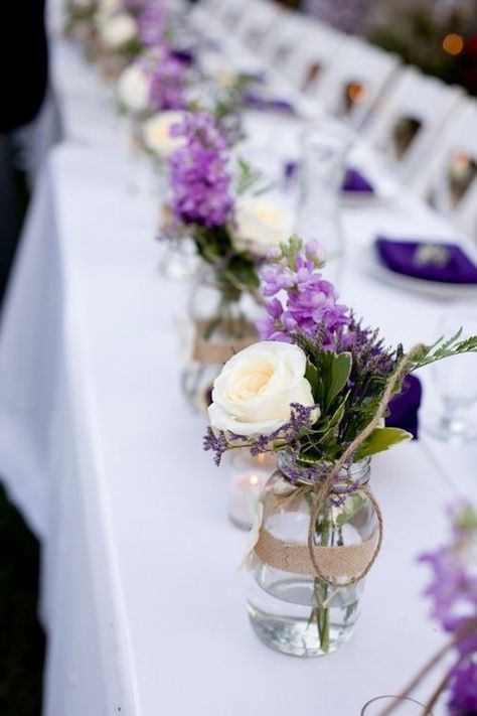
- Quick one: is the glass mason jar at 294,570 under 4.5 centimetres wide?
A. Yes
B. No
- B. No
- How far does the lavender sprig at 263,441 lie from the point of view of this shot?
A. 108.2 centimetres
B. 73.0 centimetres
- A. 108.2 centimetres
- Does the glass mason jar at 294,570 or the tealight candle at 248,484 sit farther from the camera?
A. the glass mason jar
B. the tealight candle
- B. the tealight candle
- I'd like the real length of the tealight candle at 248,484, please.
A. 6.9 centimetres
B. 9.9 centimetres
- A. 6.9 centimetres
